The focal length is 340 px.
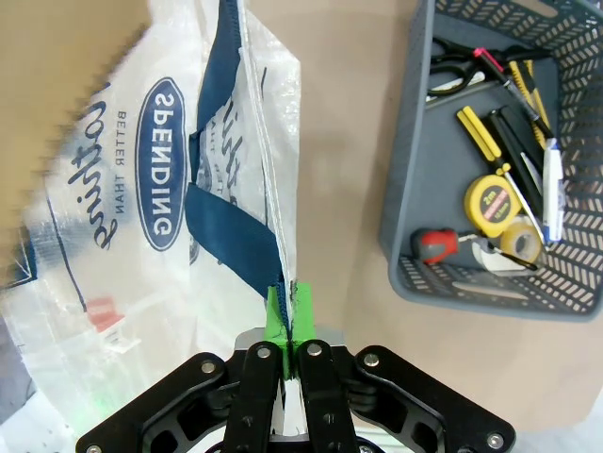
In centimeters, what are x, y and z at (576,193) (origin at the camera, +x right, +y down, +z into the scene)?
(32.5, -4.6, 31.2)

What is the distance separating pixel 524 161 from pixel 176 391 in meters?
0.412

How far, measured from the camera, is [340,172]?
0.357 metres

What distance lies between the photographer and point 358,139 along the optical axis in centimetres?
35.1

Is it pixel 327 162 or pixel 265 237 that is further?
pixel 327 162

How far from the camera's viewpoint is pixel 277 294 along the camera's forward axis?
5.24 inches

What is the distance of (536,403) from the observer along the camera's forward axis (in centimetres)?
39.7

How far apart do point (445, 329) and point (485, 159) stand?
8.12 inches

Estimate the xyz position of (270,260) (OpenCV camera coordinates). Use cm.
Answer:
(-1.3, 1.2, 14.1)

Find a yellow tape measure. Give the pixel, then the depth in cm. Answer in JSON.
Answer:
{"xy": [491, 201], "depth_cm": 34.6}

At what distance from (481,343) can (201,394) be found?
1.320ft

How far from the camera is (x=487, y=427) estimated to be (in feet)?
0.222

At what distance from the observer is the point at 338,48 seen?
33.6 centimetres

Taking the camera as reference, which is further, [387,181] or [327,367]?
[387,181]

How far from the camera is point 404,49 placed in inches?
13.04

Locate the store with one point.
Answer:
(405, 169)

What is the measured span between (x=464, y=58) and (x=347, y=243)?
25.5cm

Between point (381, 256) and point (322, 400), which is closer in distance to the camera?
point (322, 400)

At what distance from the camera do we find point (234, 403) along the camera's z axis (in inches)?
3.18
